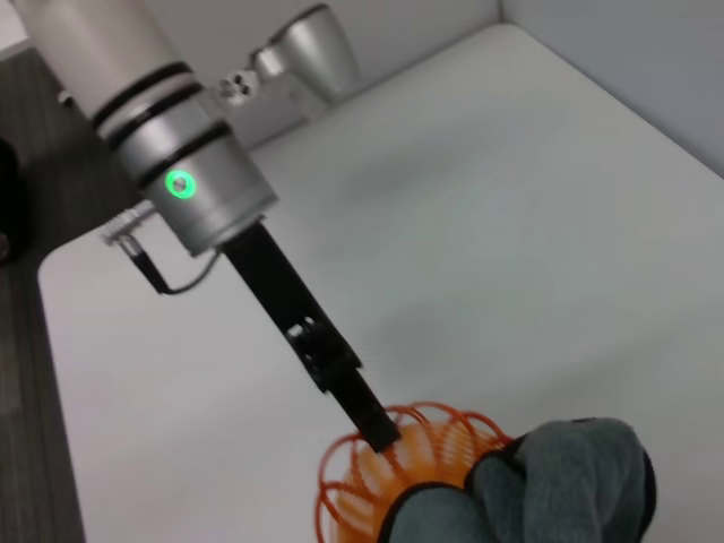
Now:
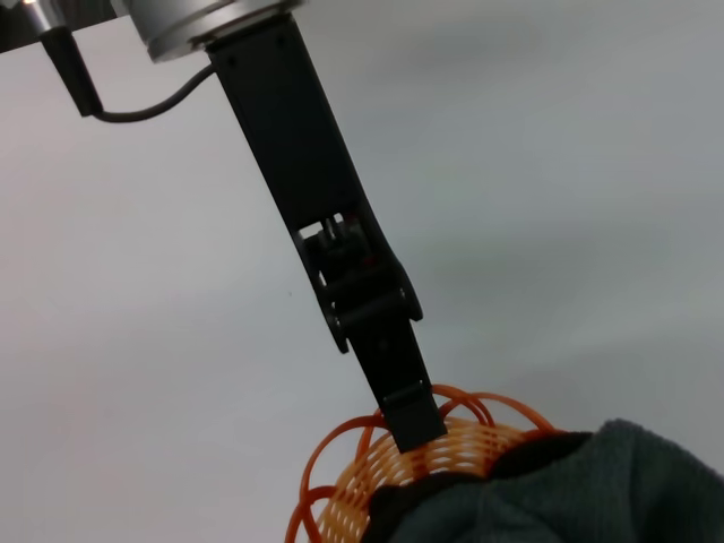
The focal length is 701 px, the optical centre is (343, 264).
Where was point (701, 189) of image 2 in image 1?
[582, 243]
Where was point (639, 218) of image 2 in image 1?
[542, 273]
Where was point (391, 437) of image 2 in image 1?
[368, 445]
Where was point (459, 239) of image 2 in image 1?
[419, 313]
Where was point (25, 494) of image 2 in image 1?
out of view
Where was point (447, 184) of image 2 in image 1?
[403, 276]
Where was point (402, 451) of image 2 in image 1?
[377, 452]
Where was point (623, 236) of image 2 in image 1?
[533, 288]
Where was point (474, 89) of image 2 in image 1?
[410, 204]
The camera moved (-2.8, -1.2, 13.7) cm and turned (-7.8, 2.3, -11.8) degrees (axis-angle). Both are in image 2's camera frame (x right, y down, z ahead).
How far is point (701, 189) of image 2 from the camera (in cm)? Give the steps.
In image 1: (582, 243)
Lens distortion: small
With the camera's turn undone = (582, 243) rotated by (7.8, -2.3, 11.8) degrees = (562, 195)
Parallax in x = 562 - 701 = -139 px
Pixels from centre = 562 - 343 = 219 px
Depth = (focal length × move right - pixels from centre × move ahead) / parallax = (701 × (-2.8) - 219 × 13.7) / (-139) = (-1962.8 - 3000.3) / (-139) = -4963.1 / (-139) = 35.7 cm
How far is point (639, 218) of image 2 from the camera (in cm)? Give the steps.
In image 1: (542, 273)
Lens distortion: small
With the camera's turn undone = (542, 273) rotated by (7.8, -2.3, 11.8) degrees = (517, 216)
Parallax in x = 517 - 639 = -122 px
Pixels from centre = 517 - 343 = 174 px
Depth = (focal length × move right - pixels from centre × move ahead) / parallax = (701 × (-2.8) - 174 × 13.7) / (-122) = (-1962.8 - 2383.8) / (-122) = -4346.6 / (-122) = 35.6 cm
